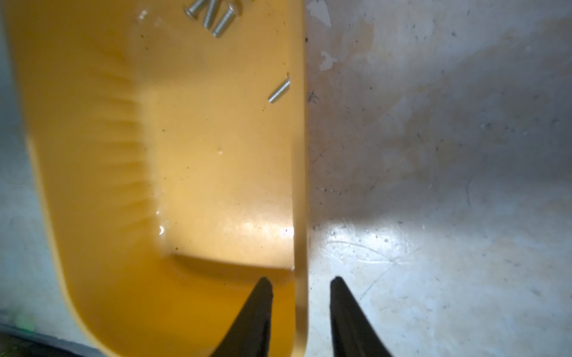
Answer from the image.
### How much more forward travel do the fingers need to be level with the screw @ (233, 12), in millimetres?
Approximately 104 millimetres.

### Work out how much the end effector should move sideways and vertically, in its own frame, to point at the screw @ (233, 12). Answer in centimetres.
Go 3.9 centimetres left and 12.0 centimetres up.

